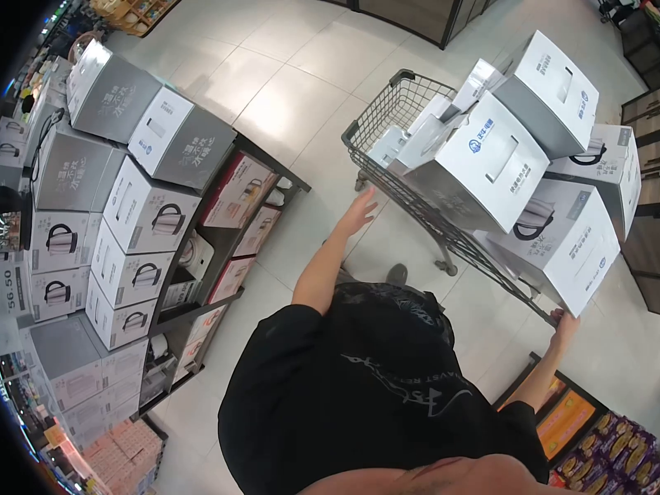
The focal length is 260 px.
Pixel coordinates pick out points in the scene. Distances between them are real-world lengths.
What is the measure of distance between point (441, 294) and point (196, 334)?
1476mm

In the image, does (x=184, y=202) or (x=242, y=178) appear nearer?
(x=184, y=202)

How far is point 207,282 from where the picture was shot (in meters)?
1.117

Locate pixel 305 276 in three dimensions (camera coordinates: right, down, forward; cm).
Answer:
(-4.5, 5.3, 45.7)

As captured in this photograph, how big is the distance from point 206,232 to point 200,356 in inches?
44.09

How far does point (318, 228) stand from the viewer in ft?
4.887

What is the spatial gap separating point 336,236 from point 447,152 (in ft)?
1.012

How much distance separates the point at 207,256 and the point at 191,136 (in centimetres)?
54.0

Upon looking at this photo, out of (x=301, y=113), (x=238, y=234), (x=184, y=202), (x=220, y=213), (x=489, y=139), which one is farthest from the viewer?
(x=301, y=113)

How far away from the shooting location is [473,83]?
0.430 metres

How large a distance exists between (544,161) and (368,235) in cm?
114.2

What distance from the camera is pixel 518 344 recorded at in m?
1.335

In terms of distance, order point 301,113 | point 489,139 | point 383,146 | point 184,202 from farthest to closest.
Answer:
1. point 301,113
2. point 383,146
3. point 184,202
4. point 489,139

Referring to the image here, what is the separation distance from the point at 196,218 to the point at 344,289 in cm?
51.0

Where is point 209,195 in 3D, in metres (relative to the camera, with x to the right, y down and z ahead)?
(-0.378, -0.159, 0.714)

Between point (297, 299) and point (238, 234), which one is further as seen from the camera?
point (238, 234)

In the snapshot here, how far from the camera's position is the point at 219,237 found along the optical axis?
108.7 cm

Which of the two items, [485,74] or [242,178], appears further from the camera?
[242,178]

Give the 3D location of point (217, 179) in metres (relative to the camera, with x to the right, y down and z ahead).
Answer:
(-0.347, -0.205, 0.701)

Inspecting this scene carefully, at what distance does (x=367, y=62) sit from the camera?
1.364m

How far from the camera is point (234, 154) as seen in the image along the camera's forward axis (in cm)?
69.1

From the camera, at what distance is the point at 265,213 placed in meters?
1.224

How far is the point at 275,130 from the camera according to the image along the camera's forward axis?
1563 millimetres
